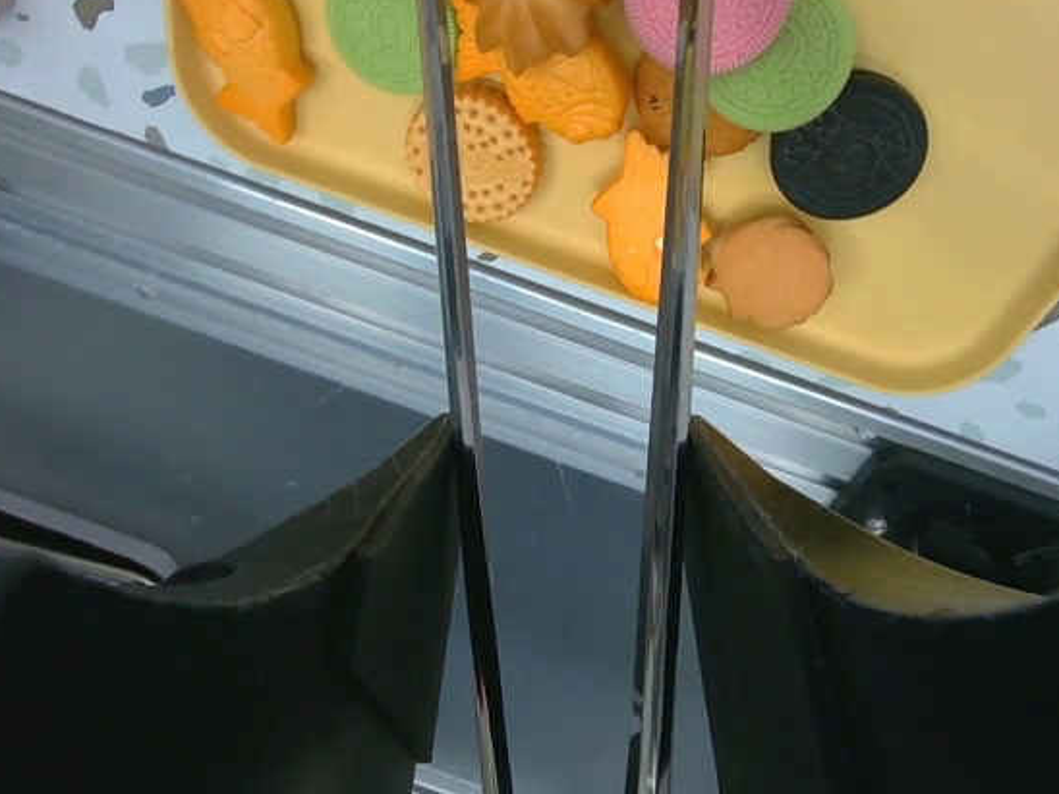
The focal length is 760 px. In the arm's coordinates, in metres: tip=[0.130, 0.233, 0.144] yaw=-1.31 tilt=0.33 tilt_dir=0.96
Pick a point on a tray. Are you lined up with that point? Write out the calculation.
Tray: pixel (1036, 51)
Going straight down, the gripper lands at: (657, 180)
Gap right in the picture ≈ 0.103 m
Gap up in the picture ≈ 0.045 m
Picture right, in the arm's axes = (cos(yaw), sin(yaw)) = (cos(-1.31), sin(-1.31)) = (0.258, -0.966)
Picture up, in the arm's axes = (-sin(yaw), cos(yaw)) = (0.966, 0.258)
Move = gap right · picture right + gap up · picture up = 0.103 · (0.258, -0.966) + 0.045 · (0.966, 0.258) = (0.070, -0.088) m
New position = tip + move = (0.130, 0.233) + (0.070, -0.088) = (0.200, 0.145) m
Length of the move = √(0.070² + (-0.088)²) = 0.112 m
Lined up (within 0.02 m)? 0.112 ≥ 0.02, so no
